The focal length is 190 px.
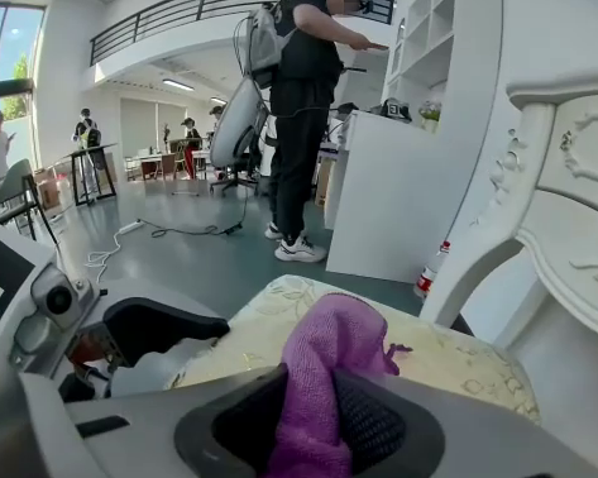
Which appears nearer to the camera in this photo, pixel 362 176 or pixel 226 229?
pixel 362 176

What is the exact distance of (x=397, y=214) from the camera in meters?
0.81

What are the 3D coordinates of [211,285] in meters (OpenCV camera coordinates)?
(-0.418, 0.209, 0.847)

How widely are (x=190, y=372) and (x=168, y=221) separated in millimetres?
1758

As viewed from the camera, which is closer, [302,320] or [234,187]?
[302,320]

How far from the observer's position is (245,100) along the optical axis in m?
0.70

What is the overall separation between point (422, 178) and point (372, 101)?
3564 mm

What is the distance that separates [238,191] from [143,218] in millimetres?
1177

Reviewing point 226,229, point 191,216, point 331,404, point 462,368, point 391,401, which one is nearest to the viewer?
point 391,401

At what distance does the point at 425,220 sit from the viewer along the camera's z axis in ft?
2.62

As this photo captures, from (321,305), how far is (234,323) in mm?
84

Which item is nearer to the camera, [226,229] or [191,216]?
[226,229]

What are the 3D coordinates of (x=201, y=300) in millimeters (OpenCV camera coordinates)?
(-432, 257, 759)

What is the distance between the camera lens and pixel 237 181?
2.48 m

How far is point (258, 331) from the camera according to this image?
0.14m

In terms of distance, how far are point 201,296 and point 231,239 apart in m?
0.54

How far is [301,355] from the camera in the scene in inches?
3.50

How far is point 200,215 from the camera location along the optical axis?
1636 millimetres

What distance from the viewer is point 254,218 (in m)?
1.62

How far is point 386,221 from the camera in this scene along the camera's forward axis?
2.761 feet

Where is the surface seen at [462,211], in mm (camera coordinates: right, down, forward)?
(748, -155, 720)

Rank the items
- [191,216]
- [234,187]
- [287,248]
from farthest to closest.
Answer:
1. [234,187]
2. [191,216]
3. [287,248]

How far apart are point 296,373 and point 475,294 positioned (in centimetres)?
85.7
